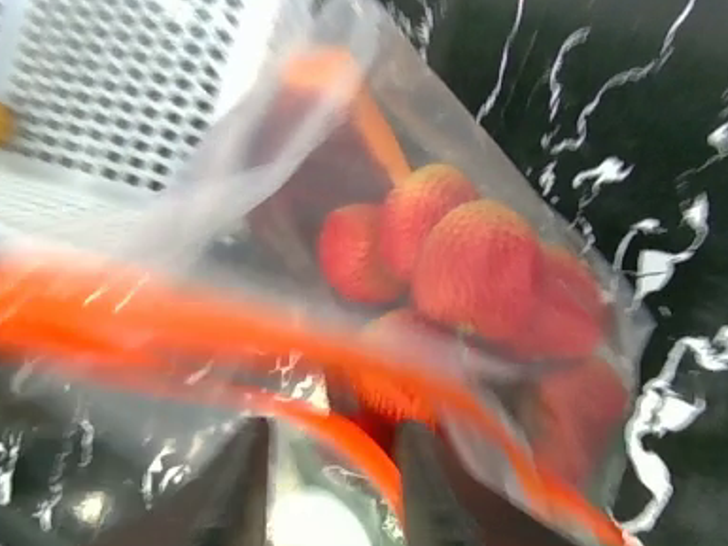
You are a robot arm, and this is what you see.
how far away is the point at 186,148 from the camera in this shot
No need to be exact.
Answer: 40 centimeters
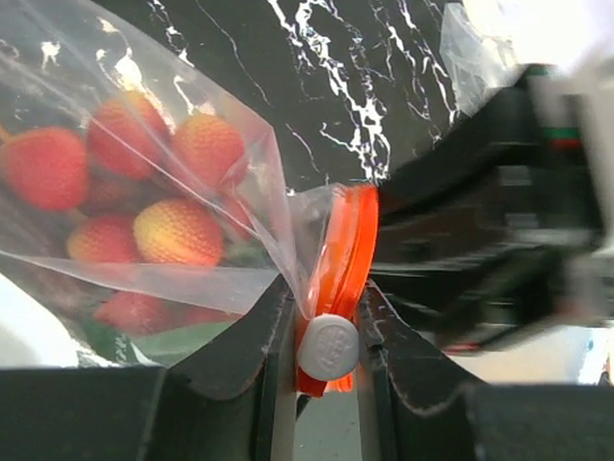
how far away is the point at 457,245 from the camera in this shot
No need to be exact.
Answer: 15 centimeters
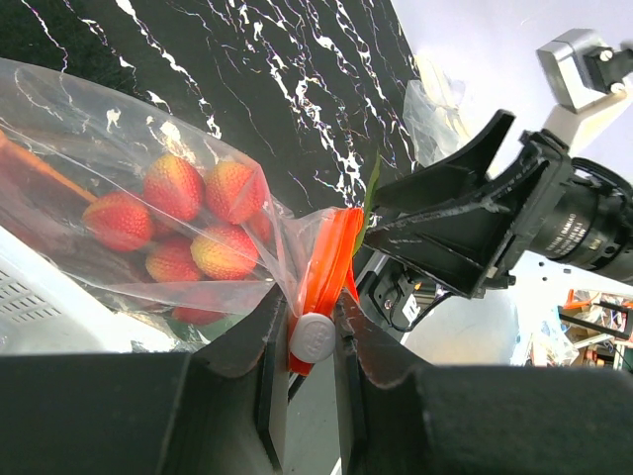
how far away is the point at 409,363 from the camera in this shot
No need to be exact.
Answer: 7 centimeters
